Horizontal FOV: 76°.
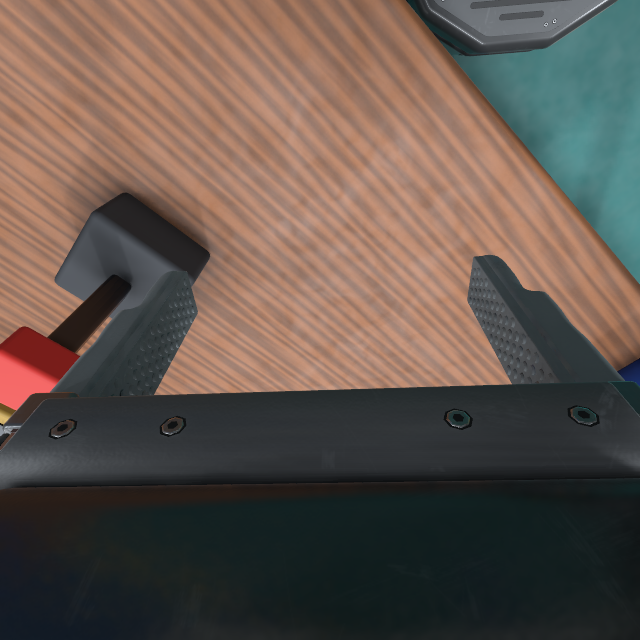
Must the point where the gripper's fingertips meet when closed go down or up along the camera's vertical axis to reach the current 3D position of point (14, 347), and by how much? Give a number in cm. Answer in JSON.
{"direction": "down", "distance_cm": 3.3}

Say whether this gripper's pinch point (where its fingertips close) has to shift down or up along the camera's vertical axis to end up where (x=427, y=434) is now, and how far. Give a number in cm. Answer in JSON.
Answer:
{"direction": "down", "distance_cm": 3.3}

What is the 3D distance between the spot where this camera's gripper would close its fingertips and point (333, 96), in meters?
0.32

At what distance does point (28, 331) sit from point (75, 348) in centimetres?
4.1

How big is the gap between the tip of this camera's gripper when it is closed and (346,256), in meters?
0.34

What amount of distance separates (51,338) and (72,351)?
1.8 cm

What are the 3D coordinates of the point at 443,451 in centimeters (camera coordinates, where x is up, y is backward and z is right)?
(-2.1, -6.4, 2.0)

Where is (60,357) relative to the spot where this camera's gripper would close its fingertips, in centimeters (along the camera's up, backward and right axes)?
(-4.2, -14.4, -20.0)

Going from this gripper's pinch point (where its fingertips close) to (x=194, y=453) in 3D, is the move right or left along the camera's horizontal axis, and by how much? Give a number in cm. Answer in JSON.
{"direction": "left", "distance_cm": 2.4}

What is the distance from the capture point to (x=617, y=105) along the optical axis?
3.542 feet

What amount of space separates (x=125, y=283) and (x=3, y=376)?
0.16 m

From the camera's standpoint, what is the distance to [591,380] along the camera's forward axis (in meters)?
0.09

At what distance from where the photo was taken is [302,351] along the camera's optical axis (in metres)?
0.58

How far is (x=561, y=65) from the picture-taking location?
1035 mm

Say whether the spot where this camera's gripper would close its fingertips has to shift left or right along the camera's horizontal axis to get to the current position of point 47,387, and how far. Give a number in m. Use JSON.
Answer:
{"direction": "left", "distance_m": 0.202}

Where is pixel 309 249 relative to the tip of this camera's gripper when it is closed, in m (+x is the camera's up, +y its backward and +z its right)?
(0.072, -0.330, -0.016)

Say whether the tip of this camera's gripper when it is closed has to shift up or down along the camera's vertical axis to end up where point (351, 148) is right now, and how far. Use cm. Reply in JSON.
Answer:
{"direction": "up", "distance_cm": 16.8}

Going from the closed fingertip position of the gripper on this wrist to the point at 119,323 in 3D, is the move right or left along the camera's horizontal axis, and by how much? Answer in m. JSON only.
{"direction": "left", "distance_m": 0.067}

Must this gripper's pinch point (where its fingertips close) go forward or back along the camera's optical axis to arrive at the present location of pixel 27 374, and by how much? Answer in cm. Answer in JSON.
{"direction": "forward", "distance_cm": 12.6}

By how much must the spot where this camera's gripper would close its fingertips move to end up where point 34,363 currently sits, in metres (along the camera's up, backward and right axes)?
(-0.045, -0.128, -0.208)
